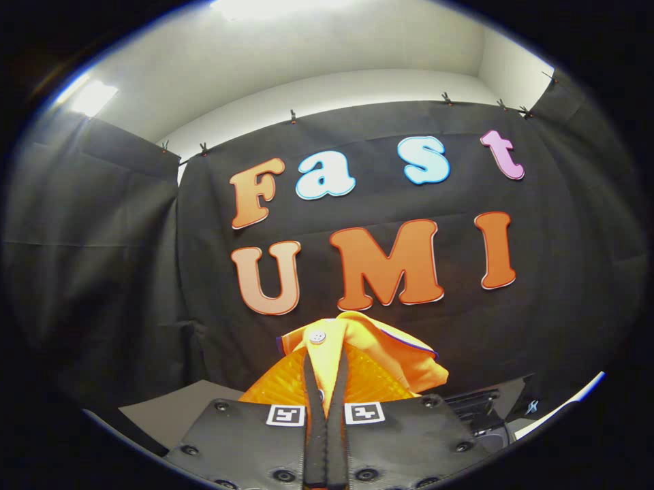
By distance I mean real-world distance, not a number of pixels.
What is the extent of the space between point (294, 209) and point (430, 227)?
51.3cm

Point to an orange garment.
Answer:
(383, 364)

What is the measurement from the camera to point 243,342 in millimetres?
821

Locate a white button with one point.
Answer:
(318, 336)

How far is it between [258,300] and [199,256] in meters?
0.382

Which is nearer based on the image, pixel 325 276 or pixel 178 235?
pixel 325 276

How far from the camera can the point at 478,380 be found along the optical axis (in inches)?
21.43

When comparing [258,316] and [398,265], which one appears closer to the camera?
[398,265]

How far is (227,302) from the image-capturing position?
863 millimetres

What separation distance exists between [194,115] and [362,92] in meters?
1.888

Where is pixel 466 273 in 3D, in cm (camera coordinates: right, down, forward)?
(48.1, 11.2, 64.0)

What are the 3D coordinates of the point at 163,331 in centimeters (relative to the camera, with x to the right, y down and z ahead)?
(-73.7, 44.4, 69.8)

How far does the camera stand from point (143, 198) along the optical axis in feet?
2.333

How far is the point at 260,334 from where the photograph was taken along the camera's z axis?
806mm

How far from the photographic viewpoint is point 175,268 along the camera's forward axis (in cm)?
84.6

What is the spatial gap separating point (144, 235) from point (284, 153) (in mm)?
771

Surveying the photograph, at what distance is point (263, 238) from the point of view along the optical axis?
857mm

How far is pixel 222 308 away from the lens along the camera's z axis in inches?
34.14

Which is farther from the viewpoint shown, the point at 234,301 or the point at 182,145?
the point at 182,145
